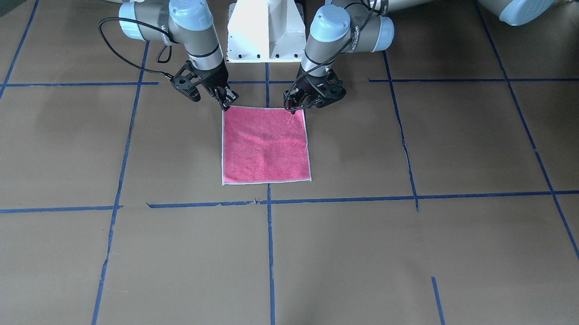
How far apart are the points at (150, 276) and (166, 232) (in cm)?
10.6
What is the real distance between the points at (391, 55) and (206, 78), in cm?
65.9
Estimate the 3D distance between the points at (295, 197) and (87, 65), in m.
0.79
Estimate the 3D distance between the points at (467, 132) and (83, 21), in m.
1.31
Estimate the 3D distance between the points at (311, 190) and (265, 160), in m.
0.16
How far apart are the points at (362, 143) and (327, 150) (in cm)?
10.6
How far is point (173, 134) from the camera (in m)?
0.91
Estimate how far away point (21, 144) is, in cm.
87.4
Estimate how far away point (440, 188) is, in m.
0.88
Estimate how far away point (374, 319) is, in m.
0.73
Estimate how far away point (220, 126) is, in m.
0.92
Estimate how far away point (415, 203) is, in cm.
85.1
